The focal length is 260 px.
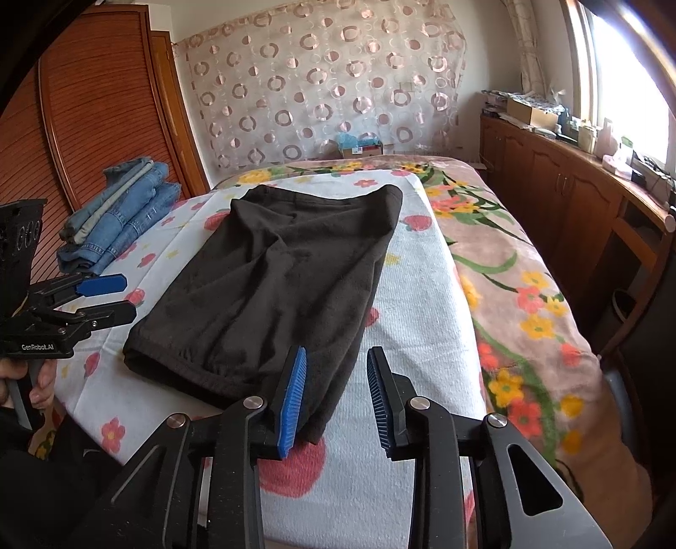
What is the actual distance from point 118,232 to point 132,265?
0.298 ft

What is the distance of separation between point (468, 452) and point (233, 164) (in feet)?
8.23

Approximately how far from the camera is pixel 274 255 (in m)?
0.24

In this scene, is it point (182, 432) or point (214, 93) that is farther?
point (214, 93)

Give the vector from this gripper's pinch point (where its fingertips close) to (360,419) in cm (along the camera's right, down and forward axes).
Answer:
(1.3, 3.9, 0.9)

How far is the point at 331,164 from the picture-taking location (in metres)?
1.32

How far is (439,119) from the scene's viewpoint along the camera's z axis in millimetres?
1592

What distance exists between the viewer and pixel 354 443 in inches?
5.07

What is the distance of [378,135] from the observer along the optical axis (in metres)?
1.79

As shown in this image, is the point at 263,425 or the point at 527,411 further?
the point at 527,411

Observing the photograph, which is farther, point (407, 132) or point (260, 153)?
point (260, 153)

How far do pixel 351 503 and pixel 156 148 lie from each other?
1527 mm

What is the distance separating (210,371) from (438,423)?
0.15 meters

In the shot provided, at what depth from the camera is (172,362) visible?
0.16m

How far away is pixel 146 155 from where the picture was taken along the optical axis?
0.91m

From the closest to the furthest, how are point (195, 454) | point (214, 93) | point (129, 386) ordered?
point (195, 454)
point (129, 386)
point (214, 93)

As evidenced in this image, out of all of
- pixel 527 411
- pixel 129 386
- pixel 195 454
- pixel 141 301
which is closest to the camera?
pixel 195 454

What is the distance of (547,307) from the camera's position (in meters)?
0.47

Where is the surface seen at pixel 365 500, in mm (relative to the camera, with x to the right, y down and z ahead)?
(15, 110, 104)

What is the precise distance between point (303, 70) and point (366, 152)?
2.783 feet

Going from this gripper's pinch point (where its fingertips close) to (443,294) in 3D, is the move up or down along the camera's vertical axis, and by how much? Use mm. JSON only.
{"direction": "up", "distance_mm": 33}

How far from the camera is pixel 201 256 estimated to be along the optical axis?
0.27 m

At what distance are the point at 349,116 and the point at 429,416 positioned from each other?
7.059 ft

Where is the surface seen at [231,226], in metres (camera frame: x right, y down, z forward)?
(-0.129, -0.078, 0.298)

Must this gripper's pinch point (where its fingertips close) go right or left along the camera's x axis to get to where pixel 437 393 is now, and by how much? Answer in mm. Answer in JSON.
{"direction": "right", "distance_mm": 59}

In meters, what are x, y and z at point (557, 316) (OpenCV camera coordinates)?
(0.518, 0.064, 0.448)

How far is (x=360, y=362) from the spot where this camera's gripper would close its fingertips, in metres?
0.04
